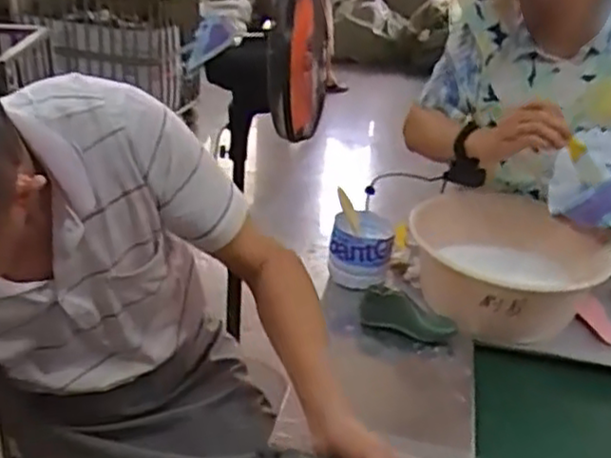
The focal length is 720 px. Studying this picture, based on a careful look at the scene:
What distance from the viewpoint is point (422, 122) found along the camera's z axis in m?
1.323

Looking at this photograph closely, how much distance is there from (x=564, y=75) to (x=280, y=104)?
1.814ft

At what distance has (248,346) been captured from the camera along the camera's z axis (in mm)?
2271

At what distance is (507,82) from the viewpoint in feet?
4.103

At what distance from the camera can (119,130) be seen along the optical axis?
80.9 centimetres

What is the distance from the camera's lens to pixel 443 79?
130.3 centimetres

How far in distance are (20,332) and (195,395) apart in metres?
0.265

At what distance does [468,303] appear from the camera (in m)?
1.113

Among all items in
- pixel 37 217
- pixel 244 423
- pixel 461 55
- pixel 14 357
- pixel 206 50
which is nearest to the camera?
pixel 37 217

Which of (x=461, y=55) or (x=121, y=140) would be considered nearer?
(x=121, y=140)

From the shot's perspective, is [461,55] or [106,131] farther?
[461,55]

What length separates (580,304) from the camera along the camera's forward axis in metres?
1.107

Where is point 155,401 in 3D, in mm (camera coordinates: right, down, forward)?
(-206, 237, 985)

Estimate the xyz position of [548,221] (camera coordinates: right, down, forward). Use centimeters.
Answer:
(38.1, -1.1, 113.8)

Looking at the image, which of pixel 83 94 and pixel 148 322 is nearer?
pixel 83 94

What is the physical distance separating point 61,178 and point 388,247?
55.7 centimetres

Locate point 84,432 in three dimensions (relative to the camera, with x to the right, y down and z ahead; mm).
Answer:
(-296, 273, 957)

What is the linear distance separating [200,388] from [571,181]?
2.067 ft

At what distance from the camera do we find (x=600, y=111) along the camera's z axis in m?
1.201

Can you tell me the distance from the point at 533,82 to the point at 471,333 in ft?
1.472

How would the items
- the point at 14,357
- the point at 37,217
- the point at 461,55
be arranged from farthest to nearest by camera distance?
1. the point at 461,55
2. the point at 14,357
3. the point at 37,217

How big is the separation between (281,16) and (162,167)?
2.201 feet

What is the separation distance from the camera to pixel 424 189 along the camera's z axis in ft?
4.509
